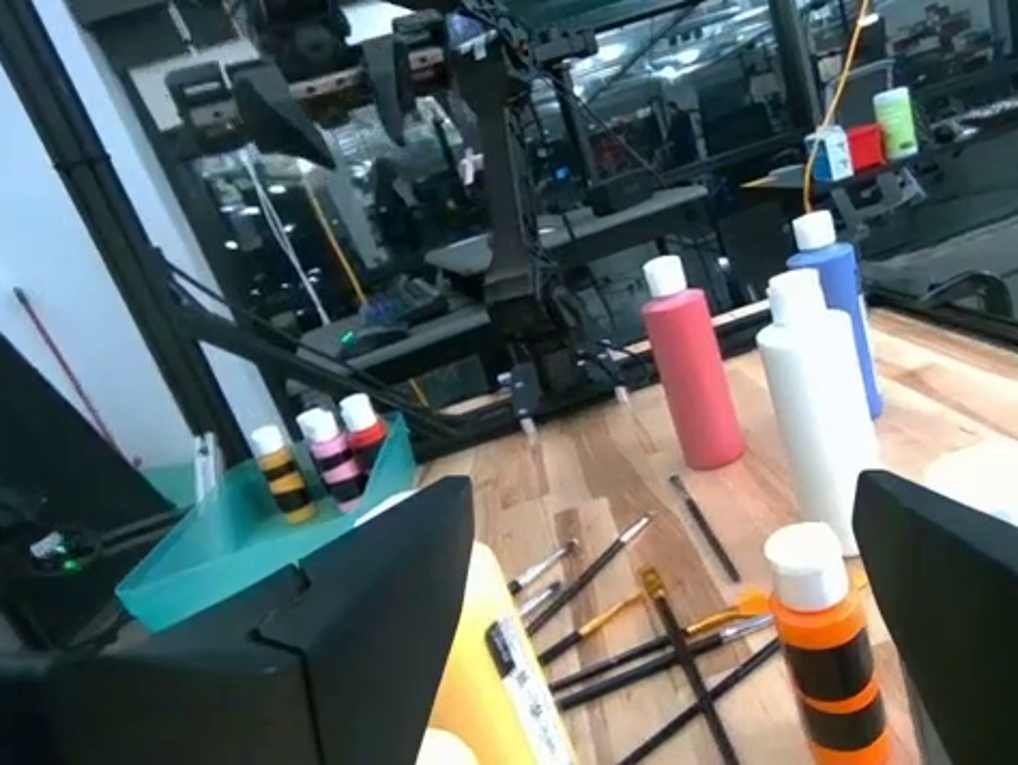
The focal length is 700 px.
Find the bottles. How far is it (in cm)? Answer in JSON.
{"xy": [692, 379], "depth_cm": 52.8}
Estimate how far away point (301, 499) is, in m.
0.698
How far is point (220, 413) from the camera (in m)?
0.718
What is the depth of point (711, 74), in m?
3.284
